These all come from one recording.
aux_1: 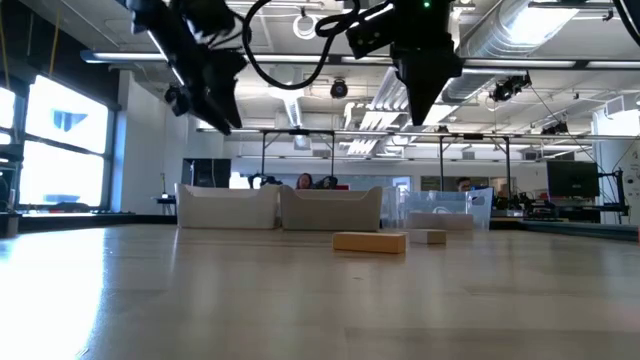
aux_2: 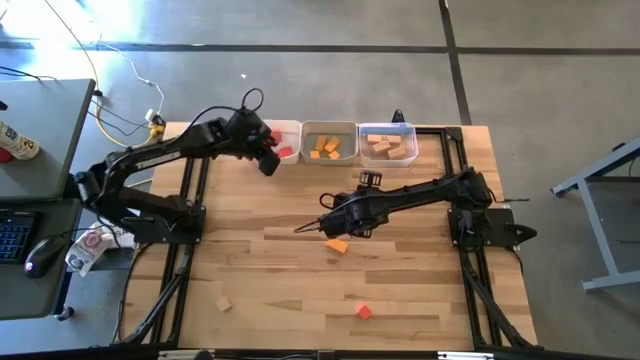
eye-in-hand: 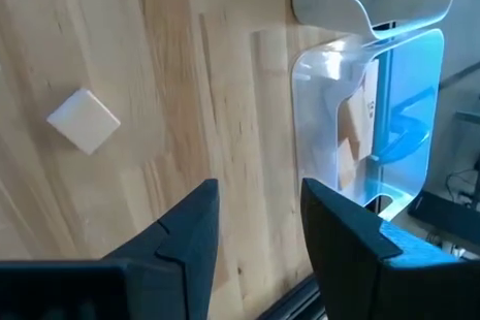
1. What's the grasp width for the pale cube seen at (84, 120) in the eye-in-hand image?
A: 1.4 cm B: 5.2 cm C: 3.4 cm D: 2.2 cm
C
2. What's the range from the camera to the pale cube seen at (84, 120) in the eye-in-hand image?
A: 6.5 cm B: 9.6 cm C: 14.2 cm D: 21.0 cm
D
